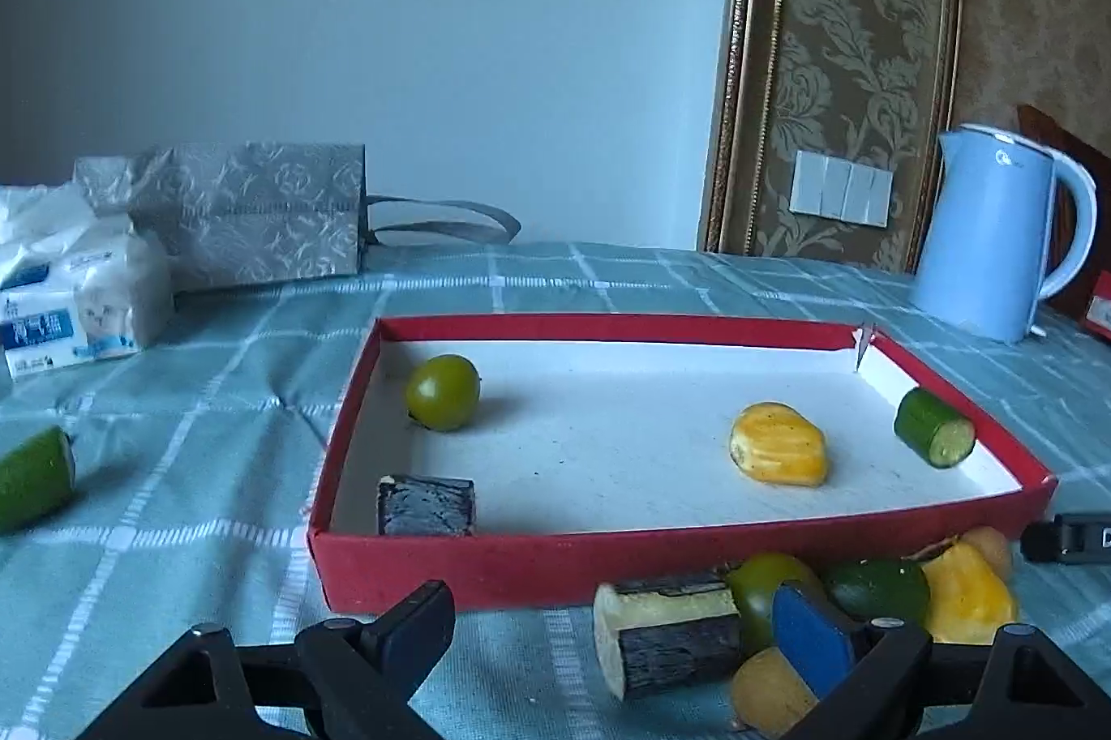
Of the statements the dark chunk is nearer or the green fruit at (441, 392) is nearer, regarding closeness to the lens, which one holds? The dark chunk is nearer.
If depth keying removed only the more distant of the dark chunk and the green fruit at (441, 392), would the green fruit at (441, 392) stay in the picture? No.
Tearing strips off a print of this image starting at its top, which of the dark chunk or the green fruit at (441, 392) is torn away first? The green fruit.
